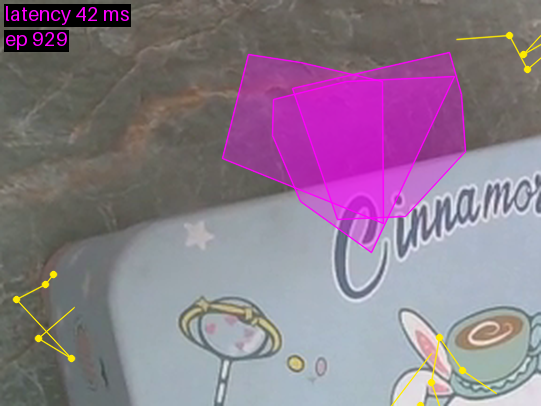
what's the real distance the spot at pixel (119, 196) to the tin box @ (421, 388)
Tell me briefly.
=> roughly 4.1 inches
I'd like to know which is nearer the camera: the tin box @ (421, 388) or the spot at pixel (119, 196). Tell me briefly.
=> The tin box @ (421, 388), by the look of it.
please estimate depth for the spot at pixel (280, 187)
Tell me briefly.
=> Close to 9.7 inches.
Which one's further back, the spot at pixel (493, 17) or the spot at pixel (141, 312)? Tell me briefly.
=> The spot at pixel (493, 17).
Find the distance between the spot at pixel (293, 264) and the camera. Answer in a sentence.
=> It's about 6.3 inches away.
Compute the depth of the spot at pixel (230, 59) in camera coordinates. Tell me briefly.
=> About 9.5 inches from the camera.
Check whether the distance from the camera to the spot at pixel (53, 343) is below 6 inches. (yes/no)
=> No.
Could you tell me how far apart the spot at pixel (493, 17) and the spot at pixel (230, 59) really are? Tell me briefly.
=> ~4.9 inches
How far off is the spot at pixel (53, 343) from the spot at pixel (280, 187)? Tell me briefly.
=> 3.3 inches
